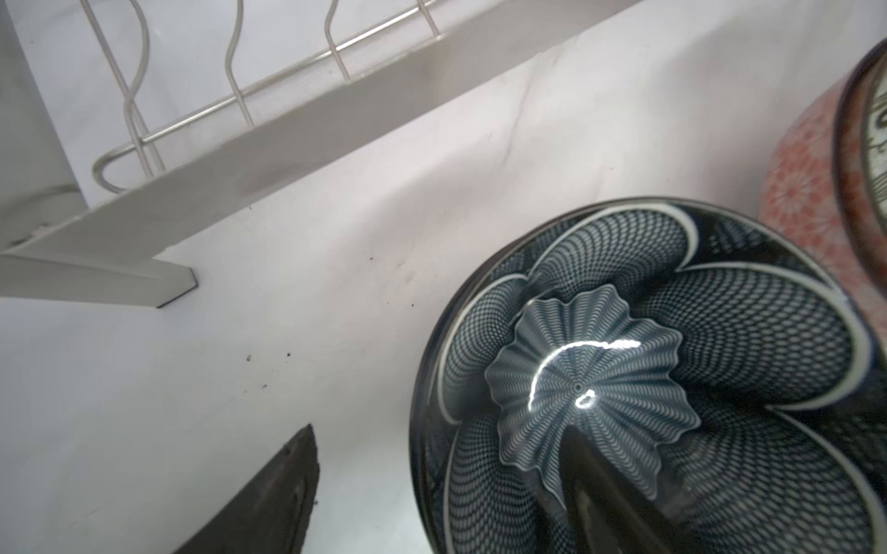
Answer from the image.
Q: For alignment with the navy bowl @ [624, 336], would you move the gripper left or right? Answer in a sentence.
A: To line up with the navy bowl @ [624, 336], the gripper must shift right.
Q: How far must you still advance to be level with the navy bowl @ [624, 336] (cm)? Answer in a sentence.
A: To be level with the navy bowl @ [624, 336], the gripper must still advance 3.2 cm.
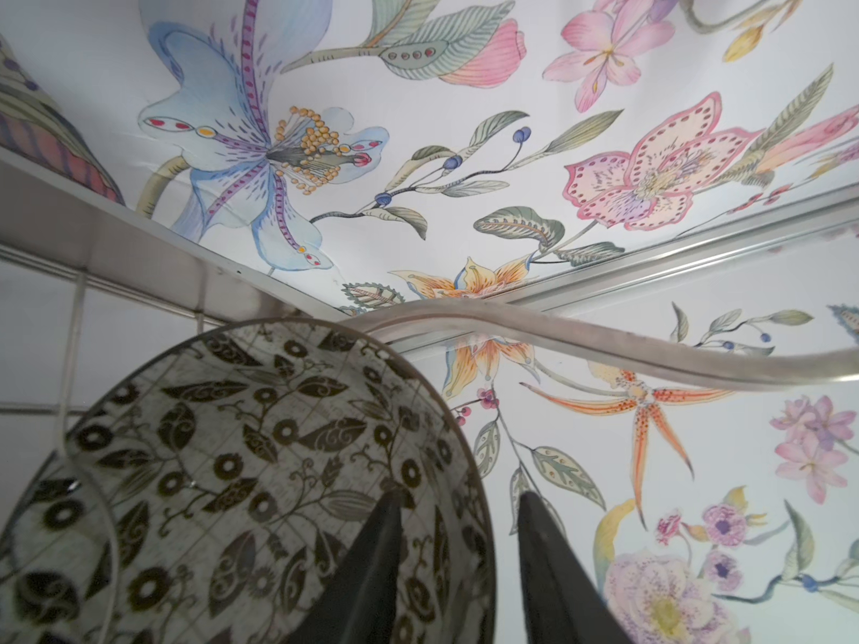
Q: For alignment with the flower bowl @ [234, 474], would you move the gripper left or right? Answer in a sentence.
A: To line up with the flower bowl @ [234, 474], the gripper must shift left.
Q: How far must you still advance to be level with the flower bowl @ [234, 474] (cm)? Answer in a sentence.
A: To be level with the flower bowl @ [234, 474], the gripper must still advance 2.7 cm.
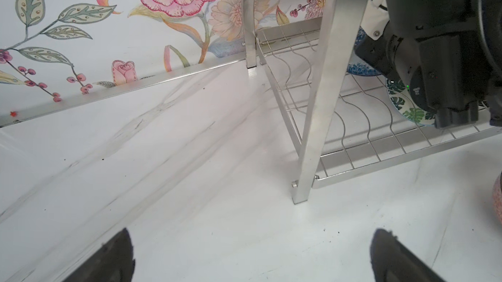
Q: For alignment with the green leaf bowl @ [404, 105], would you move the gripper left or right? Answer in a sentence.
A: To line up with the green leaf bowl @ [404, 105], the gripper must shift right.
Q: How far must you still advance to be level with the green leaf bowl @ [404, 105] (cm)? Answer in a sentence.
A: To be level with the green leaf bowl @ [404, 105], the gripper must still advance 27.8 cm.
